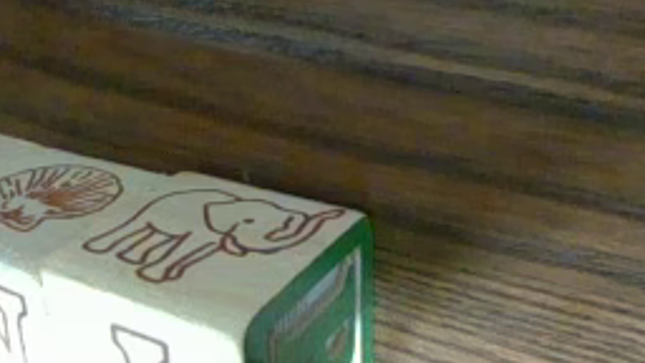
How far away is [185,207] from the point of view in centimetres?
11.3

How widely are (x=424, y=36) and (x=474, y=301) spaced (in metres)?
0.035

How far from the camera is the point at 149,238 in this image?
10.6 centimetres

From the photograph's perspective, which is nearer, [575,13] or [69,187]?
[575,13]

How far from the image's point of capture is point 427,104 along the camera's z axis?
10.0 cm

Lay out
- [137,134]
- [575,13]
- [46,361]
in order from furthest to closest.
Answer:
[137,134] → [46,361] → [575,13]

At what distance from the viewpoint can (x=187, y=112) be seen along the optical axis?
120 millimetres

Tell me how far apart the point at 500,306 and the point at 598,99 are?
3.1 centimetres

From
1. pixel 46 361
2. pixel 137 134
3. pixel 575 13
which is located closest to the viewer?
pixel 575 13

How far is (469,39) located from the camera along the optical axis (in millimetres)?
94

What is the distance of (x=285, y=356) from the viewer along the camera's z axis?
9.6cm

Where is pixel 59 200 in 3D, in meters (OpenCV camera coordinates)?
(-0.037, 0.003, 0.117)

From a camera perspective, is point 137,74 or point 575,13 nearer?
point 575,13

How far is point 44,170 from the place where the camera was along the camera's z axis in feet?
0.417

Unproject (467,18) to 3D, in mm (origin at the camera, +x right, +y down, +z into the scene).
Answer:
(17, -19, 93)

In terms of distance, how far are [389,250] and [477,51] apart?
31mm

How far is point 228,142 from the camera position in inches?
4.66

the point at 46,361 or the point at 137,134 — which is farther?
the point at 137,134

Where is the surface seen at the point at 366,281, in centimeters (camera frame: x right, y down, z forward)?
(0.6, 1.3, 11.2)

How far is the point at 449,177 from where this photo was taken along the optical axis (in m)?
0.102
